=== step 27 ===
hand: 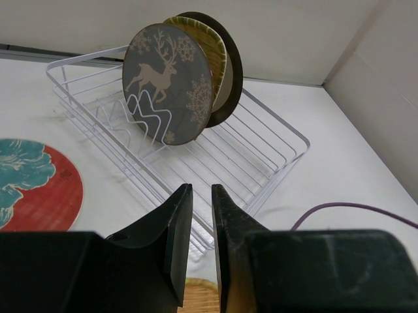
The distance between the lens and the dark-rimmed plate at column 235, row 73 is 45.9 cm.
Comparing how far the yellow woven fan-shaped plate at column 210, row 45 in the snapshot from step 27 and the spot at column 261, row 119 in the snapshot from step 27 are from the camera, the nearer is the yellow woven fan-shaped plate at column 210, row 45 in the snapshot from step 27.
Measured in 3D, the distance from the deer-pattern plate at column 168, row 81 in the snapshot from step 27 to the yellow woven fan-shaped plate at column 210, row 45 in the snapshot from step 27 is 9.4 cm.
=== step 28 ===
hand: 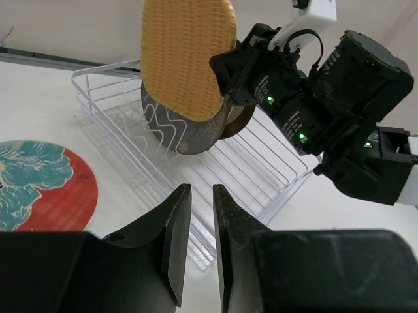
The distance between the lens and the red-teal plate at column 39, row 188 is 39.1 cm.
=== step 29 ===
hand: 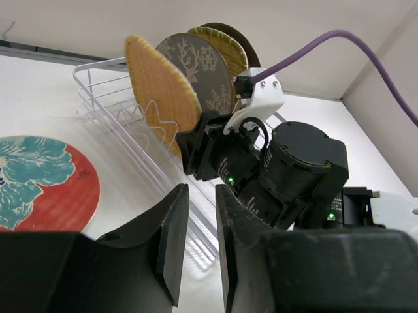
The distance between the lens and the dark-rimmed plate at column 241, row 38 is 44.5 cm.
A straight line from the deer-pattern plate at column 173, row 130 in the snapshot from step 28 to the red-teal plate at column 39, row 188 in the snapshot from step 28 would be 25.0 cm long.
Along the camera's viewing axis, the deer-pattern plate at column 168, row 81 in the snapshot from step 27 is 45.4 cm out.
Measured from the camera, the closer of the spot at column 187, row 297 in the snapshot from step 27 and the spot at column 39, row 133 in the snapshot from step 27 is the spot at column 187, row 297 in the snapshot from step 27.
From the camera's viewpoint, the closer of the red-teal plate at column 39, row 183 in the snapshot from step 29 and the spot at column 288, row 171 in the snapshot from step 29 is the spot at column 288, row 171 in the snapshot from step 29.
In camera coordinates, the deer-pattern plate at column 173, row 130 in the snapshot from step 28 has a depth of 51.6 cm.
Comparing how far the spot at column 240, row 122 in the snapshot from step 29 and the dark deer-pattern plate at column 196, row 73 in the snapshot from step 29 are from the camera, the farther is the dark deer-pattern plate at column 196, row 73 in the snapshot from step 29.
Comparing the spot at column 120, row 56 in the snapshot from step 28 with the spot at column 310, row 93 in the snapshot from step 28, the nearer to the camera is the spot at column 310, row 93 in the snapshot from step 28.
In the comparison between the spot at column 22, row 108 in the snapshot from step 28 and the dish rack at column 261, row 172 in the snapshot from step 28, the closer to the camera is the spot at column 22, row 108 in the snapshot from step 28.
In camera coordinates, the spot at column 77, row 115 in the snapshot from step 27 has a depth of 50.2 cm.
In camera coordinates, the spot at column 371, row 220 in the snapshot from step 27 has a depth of 60.8 cm.
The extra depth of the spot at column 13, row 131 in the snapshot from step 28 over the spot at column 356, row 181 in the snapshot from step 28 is 19.1 cm.
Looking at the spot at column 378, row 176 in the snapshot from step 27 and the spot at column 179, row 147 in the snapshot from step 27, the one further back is the spot at column 378, row 176 in the snapshot from step 27.
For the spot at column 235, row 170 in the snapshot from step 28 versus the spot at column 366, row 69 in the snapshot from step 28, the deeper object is the spot at column 235, row 170 in the snapshot from step 28.
